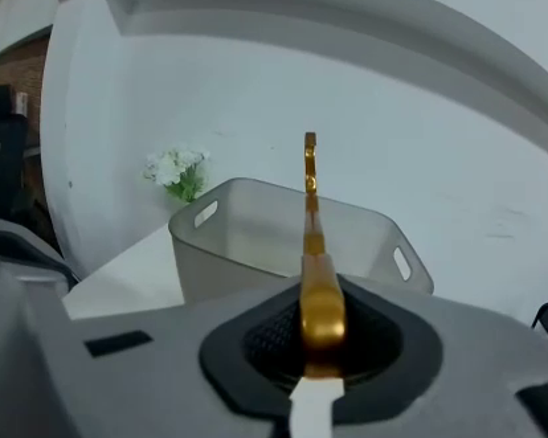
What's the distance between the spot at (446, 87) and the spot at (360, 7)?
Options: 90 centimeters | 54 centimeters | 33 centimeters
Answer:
33 centimeters
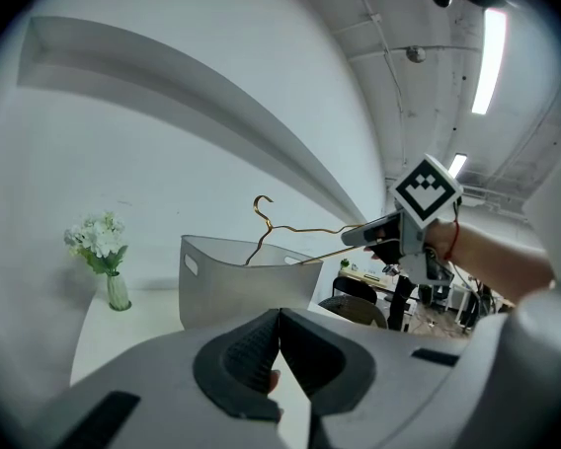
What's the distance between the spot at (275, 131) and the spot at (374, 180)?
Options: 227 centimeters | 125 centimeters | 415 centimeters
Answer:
227 centimeters
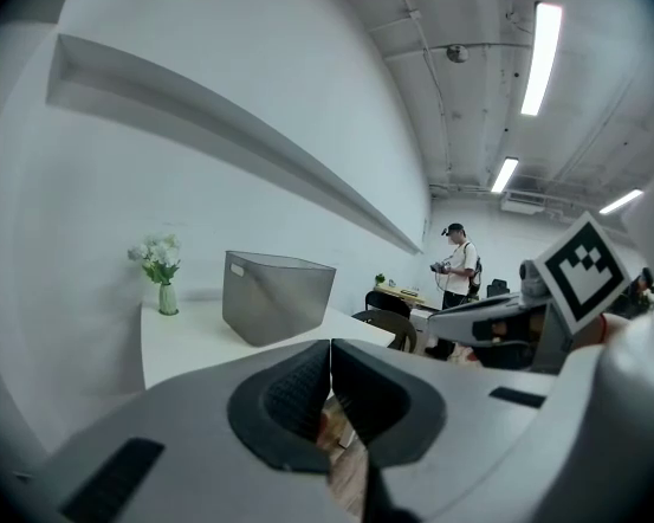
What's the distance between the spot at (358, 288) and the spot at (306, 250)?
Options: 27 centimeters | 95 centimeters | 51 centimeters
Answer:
95 centimeters
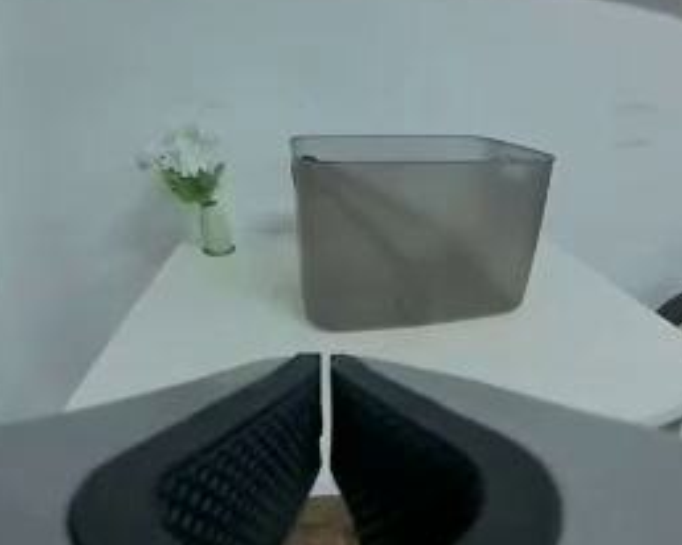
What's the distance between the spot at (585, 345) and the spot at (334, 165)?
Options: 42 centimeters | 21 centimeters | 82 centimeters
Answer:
42 centimeters
